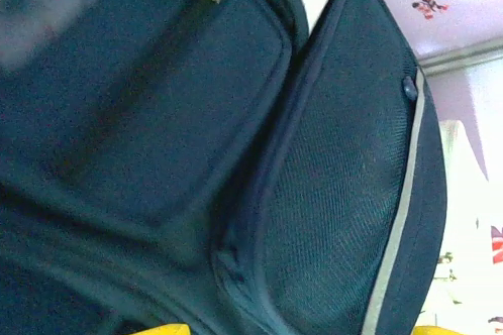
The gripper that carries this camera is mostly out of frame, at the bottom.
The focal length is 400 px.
- claw alignment to the navy bag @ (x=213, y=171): 3.5 cm left and 0.4 cm up.
- fingers to the navy bag forward along the gripper's pointing direction: 7.3 cm.
